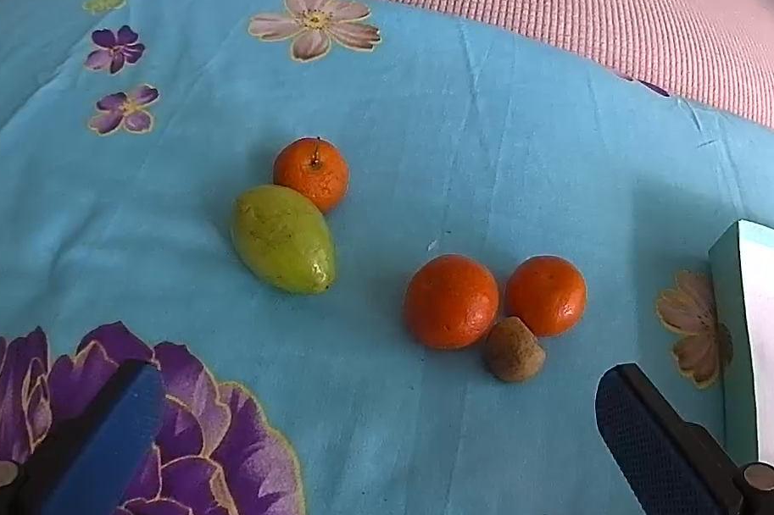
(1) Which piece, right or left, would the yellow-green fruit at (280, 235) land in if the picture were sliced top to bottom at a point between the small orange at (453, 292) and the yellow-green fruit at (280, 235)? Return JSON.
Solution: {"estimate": "left"}
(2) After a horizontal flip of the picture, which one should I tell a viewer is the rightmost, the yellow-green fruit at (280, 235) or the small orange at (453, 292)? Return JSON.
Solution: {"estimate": "the yellow-green fruit"}
